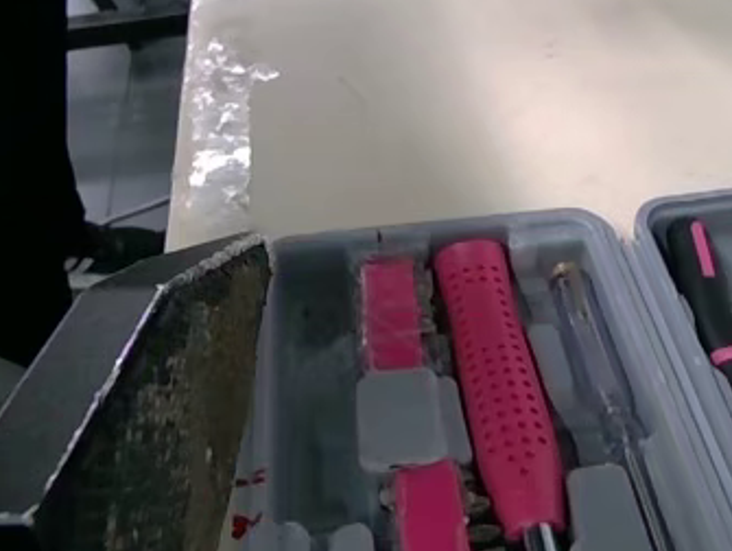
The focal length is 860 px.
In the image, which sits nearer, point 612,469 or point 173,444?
point 173,444

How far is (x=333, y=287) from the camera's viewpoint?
0.280 metres

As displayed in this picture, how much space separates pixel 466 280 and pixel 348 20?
198mm

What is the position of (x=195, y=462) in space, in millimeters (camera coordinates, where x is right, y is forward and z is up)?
(-15, 79, -16)

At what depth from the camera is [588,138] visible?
0.335 meters

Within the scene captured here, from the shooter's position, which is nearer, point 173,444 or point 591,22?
point 173,444

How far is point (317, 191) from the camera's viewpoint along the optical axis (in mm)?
328

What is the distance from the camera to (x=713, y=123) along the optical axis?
1.106 ft

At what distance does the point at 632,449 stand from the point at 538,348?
4.2 cm

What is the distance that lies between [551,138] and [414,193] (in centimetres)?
6.3

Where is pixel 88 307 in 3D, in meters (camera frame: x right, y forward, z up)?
(-0.023, 0.076, -0.002)

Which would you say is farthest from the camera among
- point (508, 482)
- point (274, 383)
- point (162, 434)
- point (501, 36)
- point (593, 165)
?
point (501, 36)

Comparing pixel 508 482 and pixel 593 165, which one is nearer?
pixel 508 482

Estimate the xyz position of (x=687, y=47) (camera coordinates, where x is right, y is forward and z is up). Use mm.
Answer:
(149, 379, 107)

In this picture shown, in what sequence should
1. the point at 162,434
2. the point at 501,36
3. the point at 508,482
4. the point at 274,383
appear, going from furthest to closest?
the point at 501,36, the point at 274,383, the point at 508,482, the point at 162,434

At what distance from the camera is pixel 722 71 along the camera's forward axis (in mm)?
363

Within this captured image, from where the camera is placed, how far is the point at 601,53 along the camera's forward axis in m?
0.377

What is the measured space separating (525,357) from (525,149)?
115 millimetres

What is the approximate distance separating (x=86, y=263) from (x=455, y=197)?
1.025 m

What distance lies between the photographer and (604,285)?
26.0 cm

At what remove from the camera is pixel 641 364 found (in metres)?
0.235

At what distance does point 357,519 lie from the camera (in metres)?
0.221
